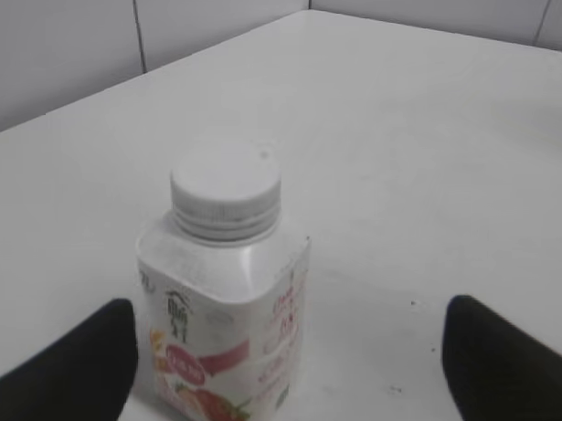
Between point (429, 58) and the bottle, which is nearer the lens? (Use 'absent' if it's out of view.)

I'd say the bottle.

